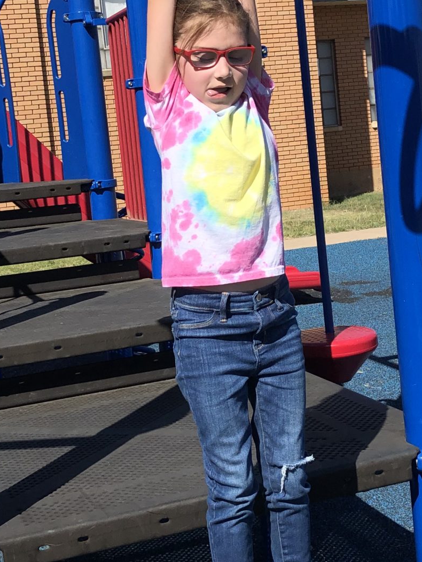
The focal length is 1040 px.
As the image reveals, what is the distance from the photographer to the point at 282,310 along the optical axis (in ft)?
7.07

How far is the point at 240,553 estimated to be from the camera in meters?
2.12

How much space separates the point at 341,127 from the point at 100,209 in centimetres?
1288

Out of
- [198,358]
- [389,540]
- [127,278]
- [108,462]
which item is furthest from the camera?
[127,278]

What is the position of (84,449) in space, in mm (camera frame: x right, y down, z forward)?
(-316, 422, 2669)

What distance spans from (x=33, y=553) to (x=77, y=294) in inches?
80.6

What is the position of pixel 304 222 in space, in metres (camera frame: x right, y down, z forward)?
(1.23, -0.77, 13.61)

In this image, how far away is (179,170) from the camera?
2.12 metres

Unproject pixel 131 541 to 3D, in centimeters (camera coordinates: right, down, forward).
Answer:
(-16, 52, 212)

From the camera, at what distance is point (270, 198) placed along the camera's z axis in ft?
7.09

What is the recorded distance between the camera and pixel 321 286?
344 cm

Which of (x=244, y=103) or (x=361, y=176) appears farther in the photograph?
(x=361, y=176)

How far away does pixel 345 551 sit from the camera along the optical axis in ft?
11.7

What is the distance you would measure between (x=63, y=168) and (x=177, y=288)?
420 cm

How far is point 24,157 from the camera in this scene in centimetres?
697

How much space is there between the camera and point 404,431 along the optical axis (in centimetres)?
248

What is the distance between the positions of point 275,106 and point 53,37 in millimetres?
9139

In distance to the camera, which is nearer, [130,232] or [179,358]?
[179,358]

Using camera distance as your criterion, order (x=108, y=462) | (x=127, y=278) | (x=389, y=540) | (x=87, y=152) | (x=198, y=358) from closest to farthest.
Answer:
(x=198, y=358), (x=108, y=462), (x=389, y=540), (x=127, y=278), (x=87, y=152)

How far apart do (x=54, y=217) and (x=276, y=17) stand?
1031cm

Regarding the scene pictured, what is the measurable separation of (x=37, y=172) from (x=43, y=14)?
7599 mm

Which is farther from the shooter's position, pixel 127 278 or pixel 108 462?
pixel 127 278

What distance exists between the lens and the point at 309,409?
2.81m
